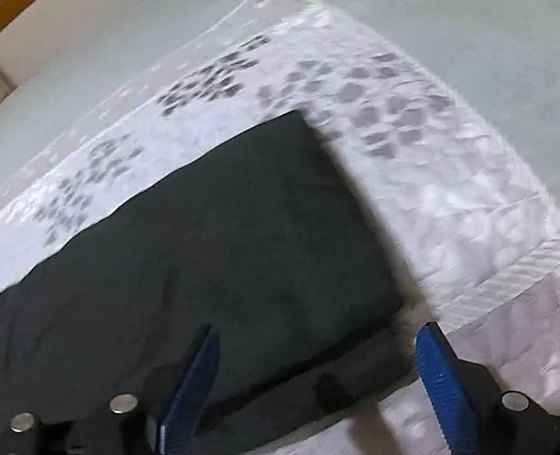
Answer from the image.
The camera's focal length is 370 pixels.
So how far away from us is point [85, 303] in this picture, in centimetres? 26.5 cm
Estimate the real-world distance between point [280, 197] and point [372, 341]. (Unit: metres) 0.102 m
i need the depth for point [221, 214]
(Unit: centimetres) 23.9 cm
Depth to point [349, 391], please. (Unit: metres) 0.161 m
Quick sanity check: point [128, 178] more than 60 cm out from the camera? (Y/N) N
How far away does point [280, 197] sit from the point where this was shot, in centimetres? 22.4 cm
